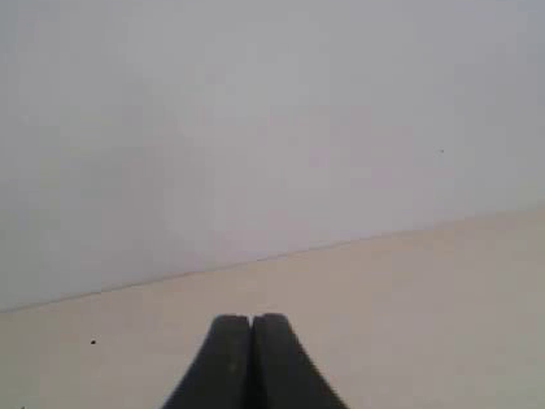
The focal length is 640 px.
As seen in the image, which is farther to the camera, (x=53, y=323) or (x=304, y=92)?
(x=53, y=323)

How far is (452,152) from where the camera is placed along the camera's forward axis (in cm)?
64.5

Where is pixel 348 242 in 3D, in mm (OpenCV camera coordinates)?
(81, 40, 690)

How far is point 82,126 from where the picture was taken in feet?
2.105

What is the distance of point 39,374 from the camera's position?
59.2 cm

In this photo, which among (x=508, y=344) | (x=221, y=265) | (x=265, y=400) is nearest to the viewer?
(x=265, y=400)

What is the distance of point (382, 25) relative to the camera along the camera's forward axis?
1.944ft

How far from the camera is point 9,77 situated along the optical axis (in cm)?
62.1

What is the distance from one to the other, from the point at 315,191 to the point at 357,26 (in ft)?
0.562

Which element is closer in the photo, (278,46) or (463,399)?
(463,399)

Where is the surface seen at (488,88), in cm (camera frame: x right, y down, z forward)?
(20.5, -11.0, 61.7)

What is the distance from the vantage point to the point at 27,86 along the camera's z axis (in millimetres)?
625

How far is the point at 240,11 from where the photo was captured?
58.9cm

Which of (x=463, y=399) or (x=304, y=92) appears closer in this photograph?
(x=463, y=399)

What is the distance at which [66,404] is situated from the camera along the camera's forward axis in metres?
0.538

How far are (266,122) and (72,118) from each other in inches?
7.77

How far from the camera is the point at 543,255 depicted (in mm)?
577

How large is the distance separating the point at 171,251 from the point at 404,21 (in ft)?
1.107

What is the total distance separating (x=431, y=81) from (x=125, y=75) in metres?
0.295

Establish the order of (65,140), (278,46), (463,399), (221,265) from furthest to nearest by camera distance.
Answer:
(221,265) > (65,140) > (278,46) > (463,399)

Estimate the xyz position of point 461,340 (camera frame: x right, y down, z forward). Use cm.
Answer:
(14.1, 10.2, 49.4)

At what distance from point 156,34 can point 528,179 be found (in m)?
0.395

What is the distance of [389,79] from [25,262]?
44.2cm
